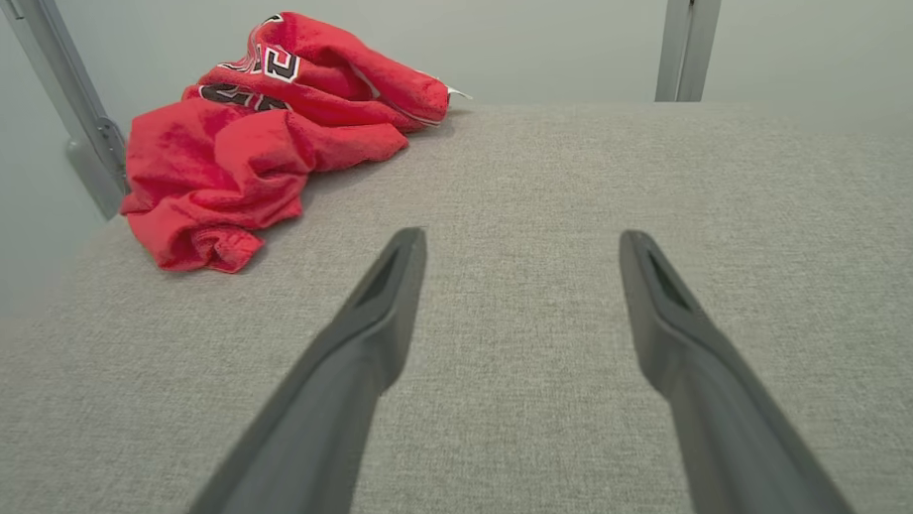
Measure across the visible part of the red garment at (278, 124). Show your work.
Real size: about 20.3 cm
Edge pixels: (133, 232), (377, 53)
Apparent size = sqrt((377 - 133)^2 + (232 - 53)^2) = 303 px
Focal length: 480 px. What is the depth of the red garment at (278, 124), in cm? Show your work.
Distance = focal length * real size / apparent size = 480 * 20.3 / 303 = 32.2 cm
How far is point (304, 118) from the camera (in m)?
0.353
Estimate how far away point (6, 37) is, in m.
0.644
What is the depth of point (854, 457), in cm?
17.9
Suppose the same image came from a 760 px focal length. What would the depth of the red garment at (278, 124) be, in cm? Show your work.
Distance = focal length * real size / apparent size = 760 * 20.3 / 303 = 50.9 cm
